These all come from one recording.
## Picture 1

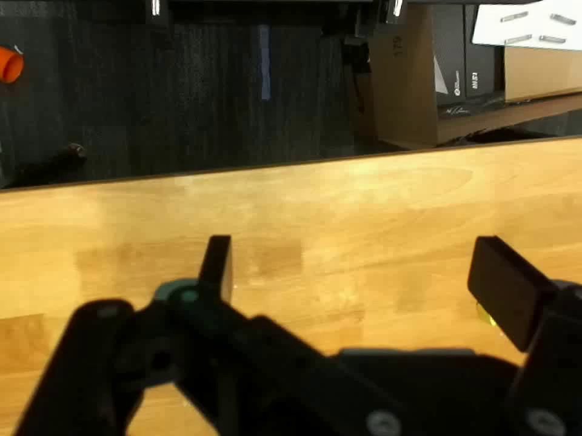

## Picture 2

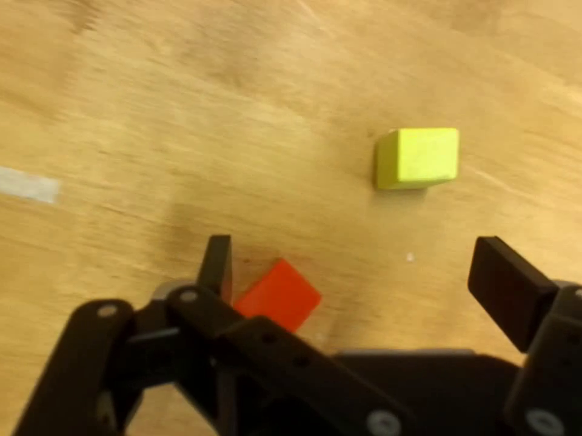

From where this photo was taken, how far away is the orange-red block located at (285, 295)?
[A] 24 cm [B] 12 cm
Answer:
A
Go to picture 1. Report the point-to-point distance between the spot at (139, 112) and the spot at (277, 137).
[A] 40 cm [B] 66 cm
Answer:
A
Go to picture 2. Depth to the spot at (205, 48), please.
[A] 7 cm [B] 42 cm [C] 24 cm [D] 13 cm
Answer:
C
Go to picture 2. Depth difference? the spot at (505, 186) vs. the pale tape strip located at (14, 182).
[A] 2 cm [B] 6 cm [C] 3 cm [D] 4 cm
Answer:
B
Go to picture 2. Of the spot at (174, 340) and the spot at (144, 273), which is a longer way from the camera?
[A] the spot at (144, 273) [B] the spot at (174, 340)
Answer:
A
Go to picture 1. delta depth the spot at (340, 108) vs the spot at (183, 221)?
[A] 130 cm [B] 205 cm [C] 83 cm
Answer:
C
